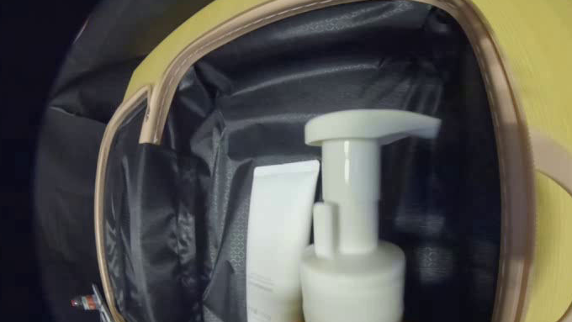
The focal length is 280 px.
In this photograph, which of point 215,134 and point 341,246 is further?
point 215,134

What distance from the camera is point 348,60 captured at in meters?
0.190

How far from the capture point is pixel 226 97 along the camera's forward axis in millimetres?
249

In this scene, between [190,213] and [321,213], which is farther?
[190,213]

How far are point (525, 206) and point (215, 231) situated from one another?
8.79 inches

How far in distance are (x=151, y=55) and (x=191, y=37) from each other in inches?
4.38

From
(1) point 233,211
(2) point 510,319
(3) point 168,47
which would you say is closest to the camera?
(2) point 510,319

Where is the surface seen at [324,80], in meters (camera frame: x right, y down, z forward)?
(0.025, -0.070, 0.199)

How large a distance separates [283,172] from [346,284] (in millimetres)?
128

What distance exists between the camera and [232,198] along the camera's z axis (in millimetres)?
223

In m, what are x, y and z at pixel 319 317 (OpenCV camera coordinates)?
(0.010, 0.063, 0.084)

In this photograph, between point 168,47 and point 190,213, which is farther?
point 168,47

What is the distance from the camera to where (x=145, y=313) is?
0.619ft

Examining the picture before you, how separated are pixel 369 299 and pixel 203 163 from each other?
20.7 cm

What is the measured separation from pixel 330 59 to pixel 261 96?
0.065 metres

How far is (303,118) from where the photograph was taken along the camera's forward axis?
0.654 ft

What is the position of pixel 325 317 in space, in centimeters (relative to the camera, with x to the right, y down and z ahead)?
(1.2, 6.2, 8.2)

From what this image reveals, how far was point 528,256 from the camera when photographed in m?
0.061

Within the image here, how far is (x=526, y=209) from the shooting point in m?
0.067

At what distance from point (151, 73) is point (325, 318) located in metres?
0.413

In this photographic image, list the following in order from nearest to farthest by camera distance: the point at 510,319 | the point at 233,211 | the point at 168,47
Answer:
the point at 510,319, the point at 233,211, the point at 168,47

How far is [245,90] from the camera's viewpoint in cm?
23.8

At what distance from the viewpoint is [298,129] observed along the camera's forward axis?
0.657 feet
